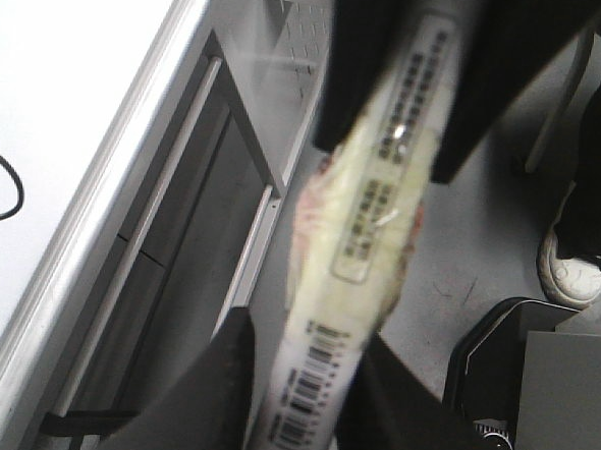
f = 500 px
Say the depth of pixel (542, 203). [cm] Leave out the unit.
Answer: 105.4
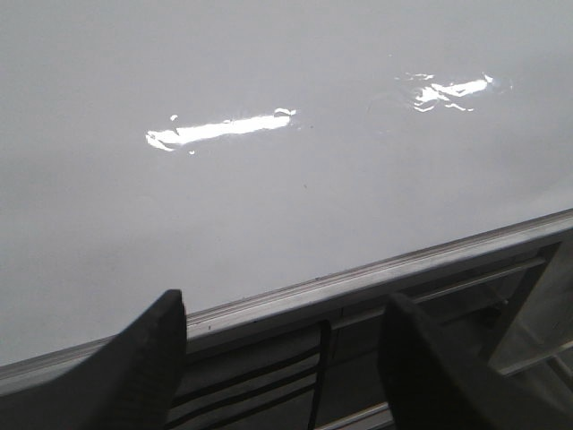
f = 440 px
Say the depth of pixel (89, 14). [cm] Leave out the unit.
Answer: 28.3
